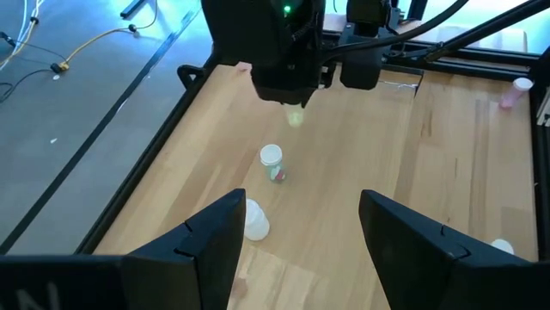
Input: Where is the white bottle @ <256, 223> relative to my fingertips, in my own frame?
Output: left: 0.034 m, then down: 0.116 m, then forward: 0.165 m
Input: How far apart sideways are the gripper tips and the white cap @ <271, 151>, and in what direction?
Output: left: 0.018 m
Input: remaining end effector advance to the white cap @ <271, 151>?
Output: around 0.220 m
